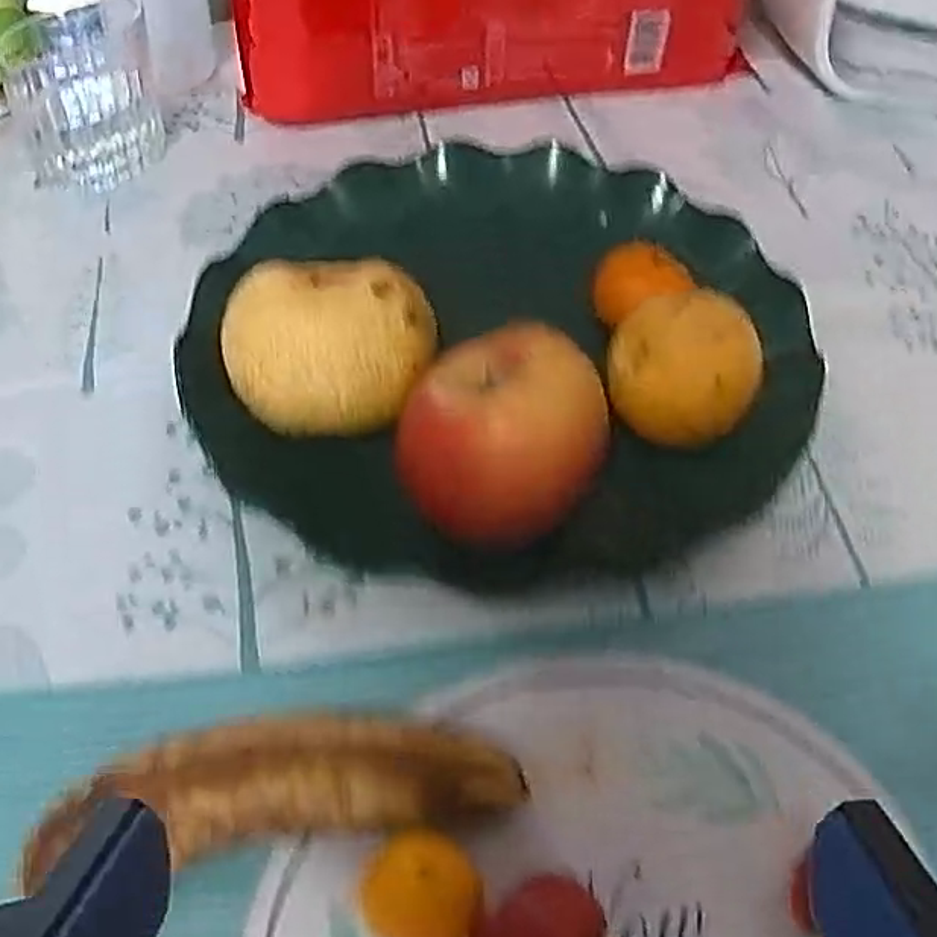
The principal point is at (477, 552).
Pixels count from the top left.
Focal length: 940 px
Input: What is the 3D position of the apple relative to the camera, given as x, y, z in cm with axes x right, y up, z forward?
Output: [0.8, 3.7, 26.6]
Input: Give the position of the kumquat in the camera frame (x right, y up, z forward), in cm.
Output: [-1.3, -7.9, 21.7]
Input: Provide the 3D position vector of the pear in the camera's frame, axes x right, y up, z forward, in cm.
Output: [-4.7, 6.9, 28.7]
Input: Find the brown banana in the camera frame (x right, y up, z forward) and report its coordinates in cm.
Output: [-4.1, -5.4, 23.5]
